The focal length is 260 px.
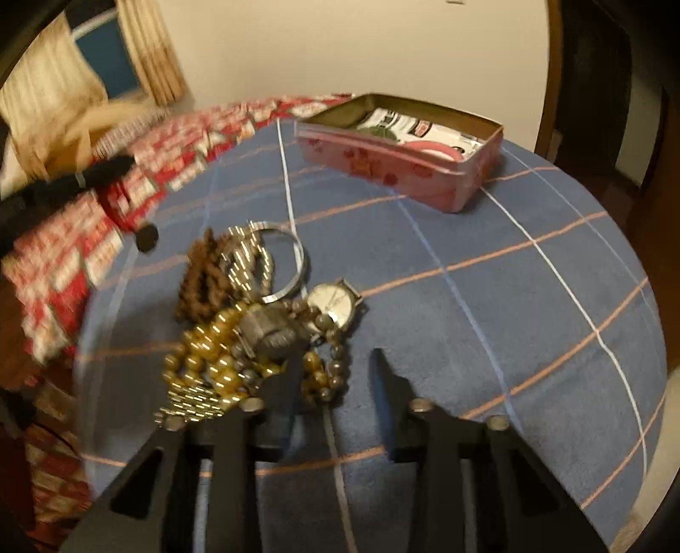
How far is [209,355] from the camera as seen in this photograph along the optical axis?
13.6cm

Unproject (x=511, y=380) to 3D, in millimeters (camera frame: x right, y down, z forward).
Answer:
(96, 48, 110)

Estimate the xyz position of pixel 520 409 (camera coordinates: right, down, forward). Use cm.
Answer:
(9.9, 6.2, 9.9)

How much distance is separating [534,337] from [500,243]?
0.265 ft

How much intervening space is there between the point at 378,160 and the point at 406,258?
101 mm

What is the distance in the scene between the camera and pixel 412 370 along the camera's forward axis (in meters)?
0.126

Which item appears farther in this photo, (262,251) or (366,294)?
(262,251)

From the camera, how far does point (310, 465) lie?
104mm

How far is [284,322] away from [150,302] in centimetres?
14.6

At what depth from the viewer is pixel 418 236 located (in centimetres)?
18.3

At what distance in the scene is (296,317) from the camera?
0.448 feet

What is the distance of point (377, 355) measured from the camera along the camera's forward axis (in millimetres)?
115

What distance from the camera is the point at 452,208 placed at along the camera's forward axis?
19.0cm

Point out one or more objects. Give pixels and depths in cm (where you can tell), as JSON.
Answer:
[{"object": "dark pendant", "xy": [147, 237]}, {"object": "watch", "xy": [334, 304], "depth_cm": 14.8}, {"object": "cord", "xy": [114, 209]}]

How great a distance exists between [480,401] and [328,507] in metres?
0.090

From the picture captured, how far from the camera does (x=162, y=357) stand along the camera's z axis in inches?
5.96

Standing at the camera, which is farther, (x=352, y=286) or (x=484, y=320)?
(x=352, y=286)

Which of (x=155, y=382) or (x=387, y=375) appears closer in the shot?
(x=387, y=375)
